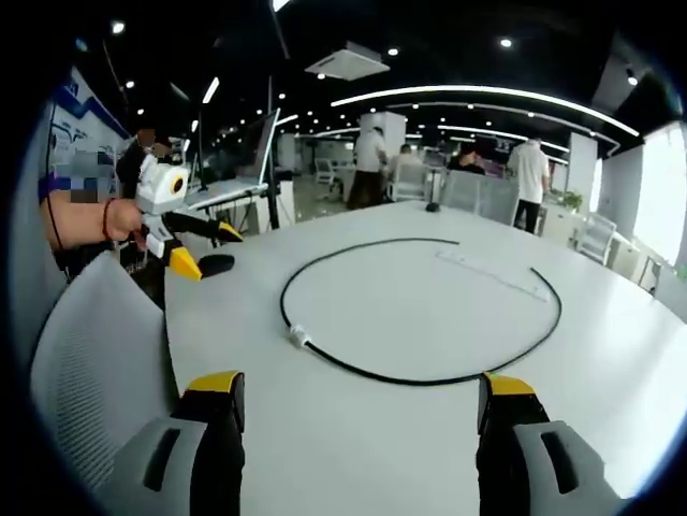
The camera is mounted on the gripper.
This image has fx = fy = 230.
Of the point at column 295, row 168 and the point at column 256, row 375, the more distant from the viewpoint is the point at column 295, row 168.
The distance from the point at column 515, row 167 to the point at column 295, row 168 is 4946 mm.
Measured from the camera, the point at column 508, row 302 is 356 mm away.
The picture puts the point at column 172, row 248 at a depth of 189 mm.
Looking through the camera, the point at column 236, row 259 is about 505 mm away.
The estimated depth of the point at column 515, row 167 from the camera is 1873 mm.
